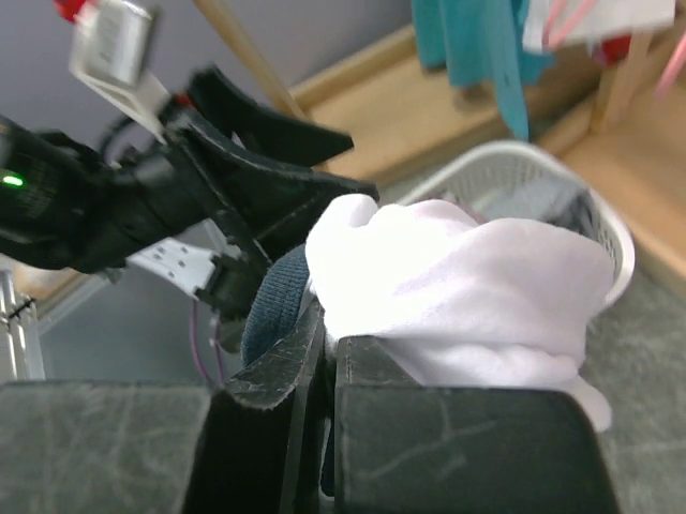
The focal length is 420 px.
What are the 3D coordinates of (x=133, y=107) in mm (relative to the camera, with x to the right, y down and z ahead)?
(-117, -79, 225)

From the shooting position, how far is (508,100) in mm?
519

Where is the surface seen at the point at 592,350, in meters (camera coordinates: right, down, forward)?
(0.283, 0.113, 0.490)

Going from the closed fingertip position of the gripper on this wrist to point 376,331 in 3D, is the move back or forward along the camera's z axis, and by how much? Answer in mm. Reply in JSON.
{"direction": "back", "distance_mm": 44}

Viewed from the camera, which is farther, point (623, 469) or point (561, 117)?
point (561, 117)

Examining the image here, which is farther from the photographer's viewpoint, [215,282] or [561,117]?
[561,117]

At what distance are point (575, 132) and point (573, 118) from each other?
25 millimetres

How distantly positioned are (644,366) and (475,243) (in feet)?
1.574

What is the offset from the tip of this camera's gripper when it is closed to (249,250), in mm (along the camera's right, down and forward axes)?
(-54, -21, 97)

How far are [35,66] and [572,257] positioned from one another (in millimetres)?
713

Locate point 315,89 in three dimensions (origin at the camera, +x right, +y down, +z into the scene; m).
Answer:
(-0.062, -0.293, 0.742)

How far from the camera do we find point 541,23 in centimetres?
32.8

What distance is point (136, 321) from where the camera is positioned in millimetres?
757

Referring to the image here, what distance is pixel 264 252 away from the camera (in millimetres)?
252

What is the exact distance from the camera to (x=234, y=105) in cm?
30.8

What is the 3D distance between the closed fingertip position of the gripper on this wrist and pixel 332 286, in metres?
0.030

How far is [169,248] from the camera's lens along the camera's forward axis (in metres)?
0.528

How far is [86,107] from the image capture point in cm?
63.7

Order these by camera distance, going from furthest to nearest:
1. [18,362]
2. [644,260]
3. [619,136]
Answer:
[18,362] > [619,136] > [644,260]

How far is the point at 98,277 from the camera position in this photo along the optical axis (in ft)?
2.726

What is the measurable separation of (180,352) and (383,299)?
2.215 feet

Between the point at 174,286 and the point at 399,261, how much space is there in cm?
72.5

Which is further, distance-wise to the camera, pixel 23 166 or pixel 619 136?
pixel 619 136

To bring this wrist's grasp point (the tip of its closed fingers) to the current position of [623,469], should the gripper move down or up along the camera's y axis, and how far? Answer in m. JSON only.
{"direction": "down", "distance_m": 0.210}

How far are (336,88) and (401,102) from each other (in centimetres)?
12.6

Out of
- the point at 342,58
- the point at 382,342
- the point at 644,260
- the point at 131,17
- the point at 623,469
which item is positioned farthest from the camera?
the point at 342,58

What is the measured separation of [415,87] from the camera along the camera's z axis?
709mm
